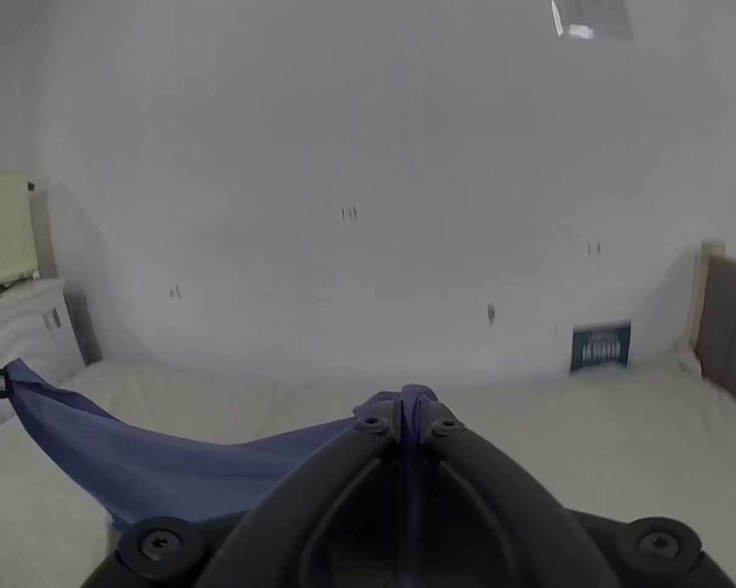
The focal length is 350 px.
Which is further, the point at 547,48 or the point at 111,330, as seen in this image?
the point at 111,330

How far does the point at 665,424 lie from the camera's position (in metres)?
0.497

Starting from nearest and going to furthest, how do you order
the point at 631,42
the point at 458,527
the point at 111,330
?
the point at 458,527
the point at 631,42
the point at 111,330

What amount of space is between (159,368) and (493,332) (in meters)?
1.088

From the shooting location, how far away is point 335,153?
815mm

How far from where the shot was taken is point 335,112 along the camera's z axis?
785 mm

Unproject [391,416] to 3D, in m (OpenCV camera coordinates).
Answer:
(0.007, 0.038, 0.104)

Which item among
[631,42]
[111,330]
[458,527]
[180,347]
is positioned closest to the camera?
[458,527]

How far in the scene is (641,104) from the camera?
0.591 meters

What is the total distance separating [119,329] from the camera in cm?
120.8

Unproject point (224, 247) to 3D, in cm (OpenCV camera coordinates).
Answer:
(-42.3, -12.8, 96.5)

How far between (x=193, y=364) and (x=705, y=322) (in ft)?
5.096

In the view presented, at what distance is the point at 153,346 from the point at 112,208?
1.739 feet

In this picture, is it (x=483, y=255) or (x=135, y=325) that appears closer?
(x=483, y=255)

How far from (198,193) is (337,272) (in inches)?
19.39

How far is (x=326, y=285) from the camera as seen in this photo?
0.920m

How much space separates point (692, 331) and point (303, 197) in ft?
3.651

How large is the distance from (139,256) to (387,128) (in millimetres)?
948

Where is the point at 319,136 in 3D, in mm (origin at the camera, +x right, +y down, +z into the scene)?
(-130, -391, 812)

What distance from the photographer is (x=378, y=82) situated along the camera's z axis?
29.15 inches

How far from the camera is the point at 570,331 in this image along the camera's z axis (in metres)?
0.805

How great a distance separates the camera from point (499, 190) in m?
0.750
